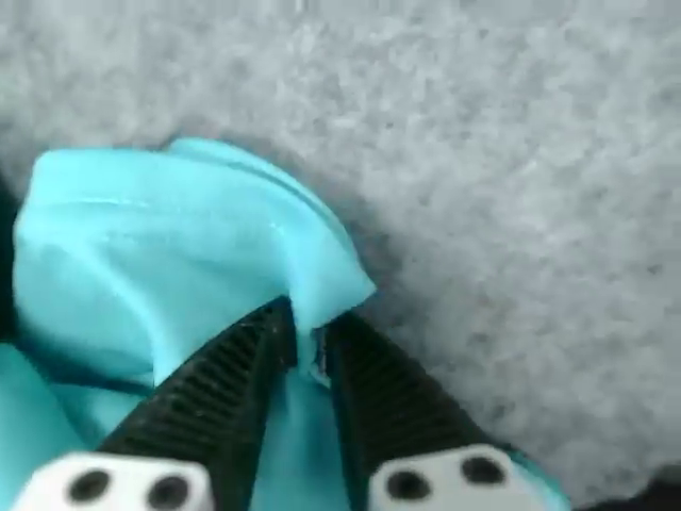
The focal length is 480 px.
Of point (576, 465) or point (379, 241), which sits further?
point (576, 465)

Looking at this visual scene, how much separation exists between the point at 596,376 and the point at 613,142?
65 millimetres

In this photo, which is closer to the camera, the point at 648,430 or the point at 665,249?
the point at 665,249

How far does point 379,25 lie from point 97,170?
6.8 centimetres

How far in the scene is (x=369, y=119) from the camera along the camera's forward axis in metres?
0.099

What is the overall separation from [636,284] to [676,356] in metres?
0.027

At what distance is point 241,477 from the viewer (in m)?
0.090

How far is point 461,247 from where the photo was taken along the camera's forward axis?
0.367ft

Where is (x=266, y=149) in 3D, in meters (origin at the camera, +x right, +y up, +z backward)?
(-0.015, 0.022, -0.105)

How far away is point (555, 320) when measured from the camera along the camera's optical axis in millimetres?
120

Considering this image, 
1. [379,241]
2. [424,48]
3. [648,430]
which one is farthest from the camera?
[648,430]

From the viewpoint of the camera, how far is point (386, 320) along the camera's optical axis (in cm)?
12.5

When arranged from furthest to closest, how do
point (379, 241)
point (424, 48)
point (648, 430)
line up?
point (648, 430) → point (379, 241) → point (424, 48)

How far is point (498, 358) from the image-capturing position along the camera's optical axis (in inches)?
5.03

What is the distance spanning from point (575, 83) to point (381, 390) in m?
0.070

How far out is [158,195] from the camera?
108 millimetres

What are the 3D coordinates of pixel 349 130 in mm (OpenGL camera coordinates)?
(3, 25, -101)

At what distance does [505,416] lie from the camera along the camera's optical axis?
13.8 cm

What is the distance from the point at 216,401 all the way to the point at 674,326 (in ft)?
0.359

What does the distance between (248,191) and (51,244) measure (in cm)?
4.6

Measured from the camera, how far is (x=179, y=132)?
10.5 centimetres

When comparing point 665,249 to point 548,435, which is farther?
point 548,435

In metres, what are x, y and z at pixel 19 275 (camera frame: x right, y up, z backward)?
(-0.073, -0.006, -0.113)
